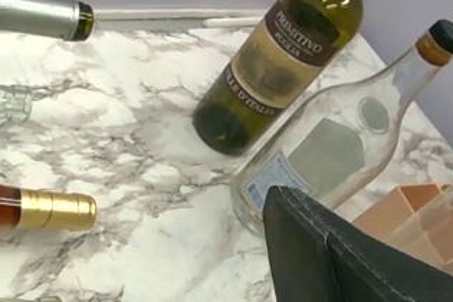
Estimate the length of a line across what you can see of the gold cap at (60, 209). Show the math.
True size ≈ 5.9 cm
Edges: (21, 208), (96, 211)
Size in pixels = √((96 - 21)² + (211 - 208)²) = 75 px
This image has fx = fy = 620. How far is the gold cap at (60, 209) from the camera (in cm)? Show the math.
Depth = focal length × true size / size in pixels = 620 × 5.9 / 75 = 48.8 cm
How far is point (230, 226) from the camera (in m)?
0.60
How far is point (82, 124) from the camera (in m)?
0.60
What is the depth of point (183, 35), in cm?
76.0
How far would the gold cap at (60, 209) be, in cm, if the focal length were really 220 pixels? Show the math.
Depth = focal length × true size / size in pixels = 220 × 5.9 / 75 = 17.3 cm
